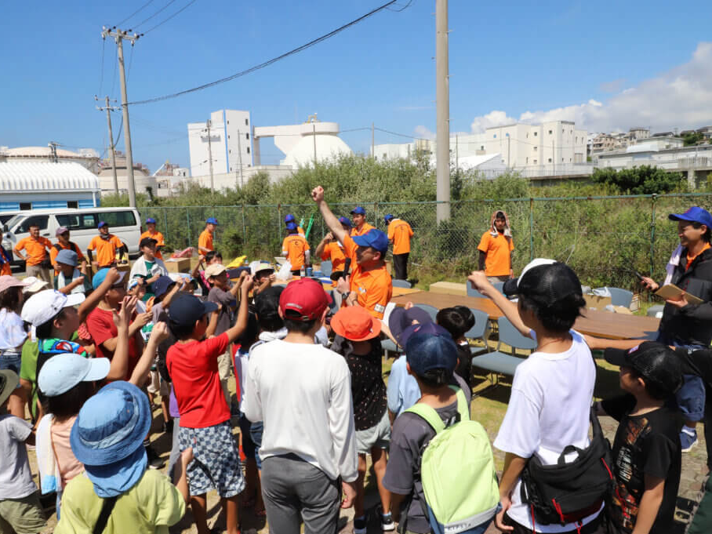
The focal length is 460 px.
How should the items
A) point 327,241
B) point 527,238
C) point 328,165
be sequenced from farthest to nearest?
point 328,165, point 527,238, point 327,241

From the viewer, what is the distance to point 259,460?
3.16m

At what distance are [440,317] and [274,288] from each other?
118 cm

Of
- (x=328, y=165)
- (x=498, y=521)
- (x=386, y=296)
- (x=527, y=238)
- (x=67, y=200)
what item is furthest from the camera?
(x=67, y=200)

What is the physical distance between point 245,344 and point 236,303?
4.41 ft

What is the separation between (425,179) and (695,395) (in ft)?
48.6

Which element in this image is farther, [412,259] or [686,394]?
[412,259]

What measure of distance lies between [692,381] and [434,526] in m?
1.38

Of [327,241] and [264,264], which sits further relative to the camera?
[327,241]

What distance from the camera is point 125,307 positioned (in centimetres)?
293

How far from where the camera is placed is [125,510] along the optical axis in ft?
6.02

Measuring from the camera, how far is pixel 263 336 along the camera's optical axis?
3.04 m

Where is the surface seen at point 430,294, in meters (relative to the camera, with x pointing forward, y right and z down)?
(7.04, 1.13, 0.41)

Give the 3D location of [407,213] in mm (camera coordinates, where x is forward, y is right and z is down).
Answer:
(12875, 1414, -1476)

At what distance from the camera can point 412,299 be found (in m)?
6.80

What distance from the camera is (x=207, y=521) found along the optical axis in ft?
10.8

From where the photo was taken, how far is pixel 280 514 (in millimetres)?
2174

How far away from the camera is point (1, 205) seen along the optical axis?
2477 centimetres

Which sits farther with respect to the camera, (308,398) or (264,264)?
(264,264)

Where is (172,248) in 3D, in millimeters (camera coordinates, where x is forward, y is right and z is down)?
(20071, -8020, -825)

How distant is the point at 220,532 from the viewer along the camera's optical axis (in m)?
3.22

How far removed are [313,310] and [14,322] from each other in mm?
3112

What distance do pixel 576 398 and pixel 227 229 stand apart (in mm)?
16296
